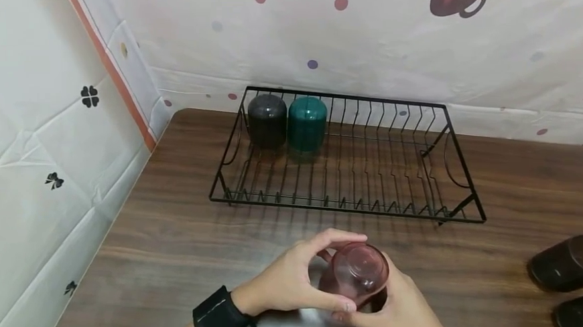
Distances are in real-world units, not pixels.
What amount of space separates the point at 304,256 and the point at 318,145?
0.968 ft

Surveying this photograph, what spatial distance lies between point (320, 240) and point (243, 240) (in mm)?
189

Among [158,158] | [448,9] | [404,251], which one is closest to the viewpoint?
[448,9]

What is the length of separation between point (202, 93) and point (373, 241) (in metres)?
0.48

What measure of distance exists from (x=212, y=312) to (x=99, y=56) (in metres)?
0.43

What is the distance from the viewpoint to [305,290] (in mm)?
366

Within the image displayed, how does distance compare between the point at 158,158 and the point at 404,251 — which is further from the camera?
the point at 158,158

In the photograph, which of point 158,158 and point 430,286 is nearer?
point 430,286

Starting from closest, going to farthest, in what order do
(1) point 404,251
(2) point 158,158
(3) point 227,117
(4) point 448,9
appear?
(4) point 448,9, (1) point 404,251, (2) point 158,158, (3) point 227,117

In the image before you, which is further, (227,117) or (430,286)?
(227,117)

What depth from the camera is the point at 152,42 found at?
577mm

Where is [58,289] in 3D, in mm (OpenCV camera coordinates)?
(-396, 238, 551)

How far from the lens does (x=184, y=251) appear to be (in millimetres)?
512

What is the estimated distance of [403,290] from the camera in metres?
0.38

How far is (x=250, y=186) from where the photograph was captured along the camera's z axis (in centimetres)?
59.0

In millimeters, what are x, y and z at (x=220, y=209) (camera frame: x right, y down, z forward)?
(-128, 92, 571)

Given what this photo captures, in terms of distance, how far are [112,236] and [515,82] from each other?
2.537 feet

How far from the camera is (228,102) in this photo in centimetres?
68.6

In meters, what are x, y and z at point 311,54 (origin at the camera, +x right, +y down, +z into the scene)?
(0.036, -0.215, 0.547)

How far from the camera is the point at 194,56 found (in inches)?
23.26

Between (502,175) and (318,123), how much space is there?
41.4 centimetres

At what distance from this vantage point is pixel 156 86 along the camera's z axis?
0.69 m

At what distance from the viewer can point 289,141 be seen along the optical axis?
0.61 meters
